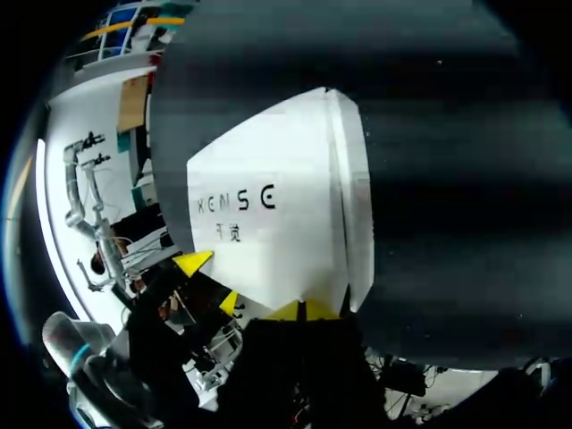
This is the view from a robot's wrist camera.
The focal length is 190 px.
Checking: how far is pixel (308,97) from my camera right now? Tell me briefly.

Roughly 8.5 centimetres.

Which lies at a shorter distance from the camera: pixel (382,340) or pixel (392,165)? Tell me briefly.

Pixel (392,165), it seems.

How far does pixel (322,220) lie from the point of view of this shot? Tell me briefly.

Pixel (322,220) sits about 9.2 centimetres away.

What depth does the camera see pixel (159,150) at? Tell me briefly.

The camera is 39.8 centimetres from pixel (159,150).

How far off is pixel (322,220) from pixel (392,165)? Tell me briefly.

The distance is about 6.7 centimetres.

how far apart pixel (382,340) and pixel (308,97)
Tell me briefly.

About 22.8 centimetres.

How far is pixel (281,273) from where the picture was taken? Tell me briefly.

Somewhere near 11.3 centimetres.

